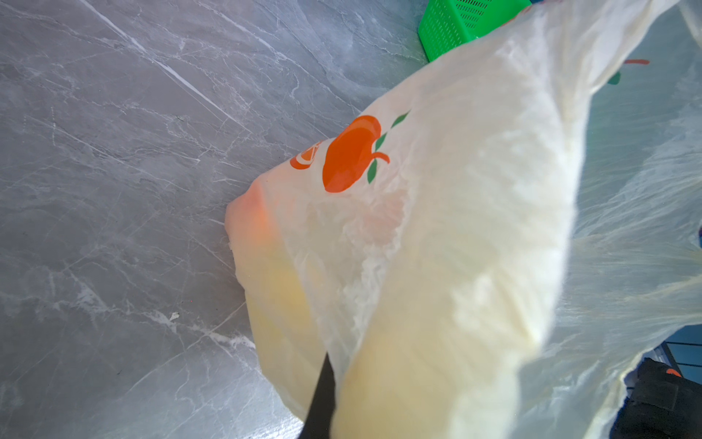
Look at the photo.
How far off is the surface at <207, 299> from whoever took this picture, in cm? 24.3 centimeters
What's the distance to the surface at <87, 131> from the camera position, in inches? 9.8 inches
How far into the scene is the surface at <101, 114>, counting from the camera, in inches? 10.1 inches
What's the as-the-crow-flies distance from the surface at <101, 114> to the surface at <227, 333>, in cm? 25.0 centimeters
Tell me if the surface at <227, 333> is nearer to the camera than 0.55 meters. yes
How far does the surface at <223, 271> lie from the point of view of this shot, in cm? 25.5 centimeters
